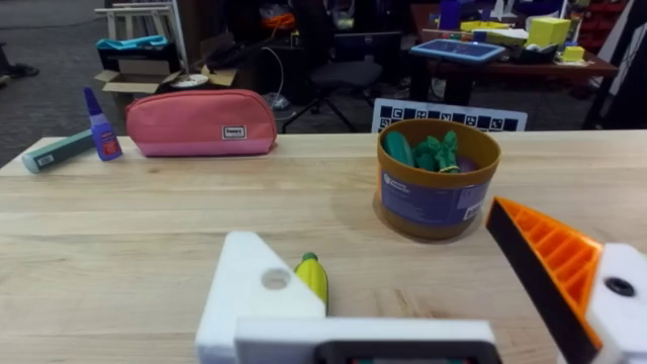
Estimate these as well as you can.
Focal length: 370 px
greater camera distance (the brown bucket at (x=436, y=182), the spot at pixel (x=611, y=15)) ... the spot at pixel (x=611, y=15)
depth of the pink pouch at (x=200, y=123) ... 60 cm
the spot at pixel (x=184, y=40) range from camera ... 332 cm
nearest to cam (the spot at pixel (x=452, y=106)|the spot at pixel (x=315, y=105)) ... the spot at pixel (x=452, y=106)
